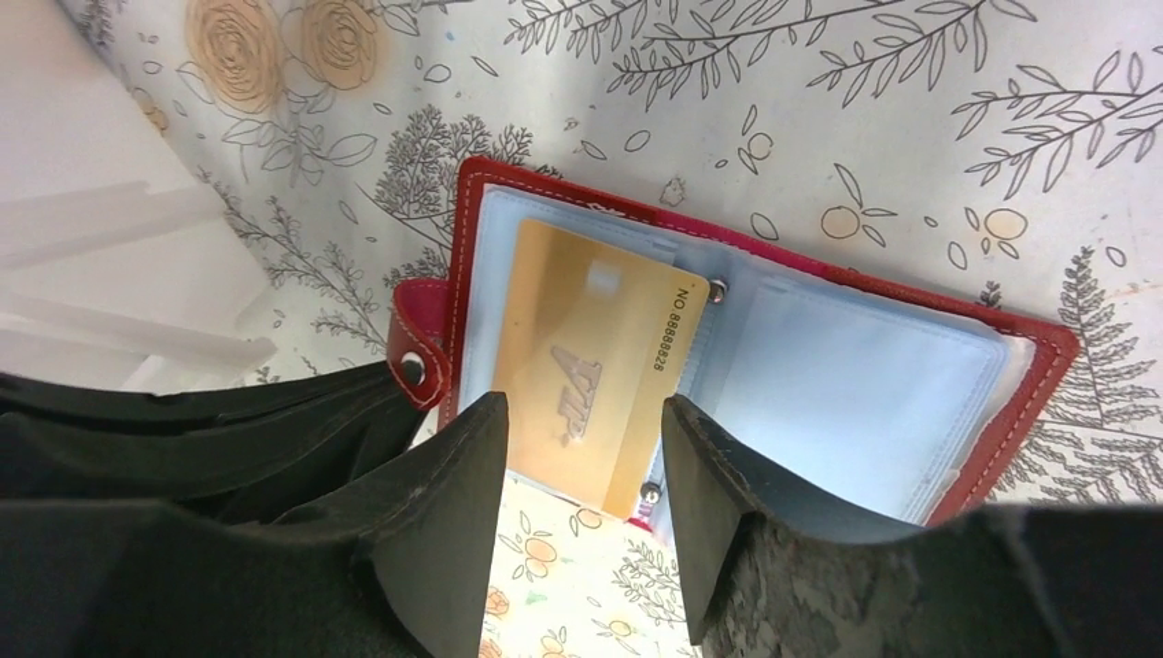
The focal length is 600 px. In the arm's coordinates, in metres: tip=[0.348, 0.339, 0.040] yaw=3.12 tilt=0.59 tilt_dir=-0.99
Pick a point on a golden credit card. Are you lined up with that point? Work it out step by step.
Golden credit card: pixel (604, 307)
Where the gripper would land: (611, 374)
Error right in the picture ≈ -0.002 m
Error up in the picture ≈ 0.020 m
Picture right, in the arm's axes = (cos(yaw), sin(yaw)) = (cos(3.12), sin(3.12)) = (-1.000, 0.022)
Picture up, in the arm's axes = (-sin(yaw), cos(yaw)) = (-0.022, -1.000)
Move = error right · picture right + error up · picture up = -0.002 · (-1.000, 0.022) + 0.020 · (-0.022, -1.000) = (0.002, -0.020) m
New position = tip + move = (0.348, 0.339) + (0.002, -0.020) = (0.350, 0.319) m
Length of the move = √(0.002² + (-0.020)²) = 0.02010 m
Lined up (within 0.02 m)? 0.02010 ≥ 0.02, so no
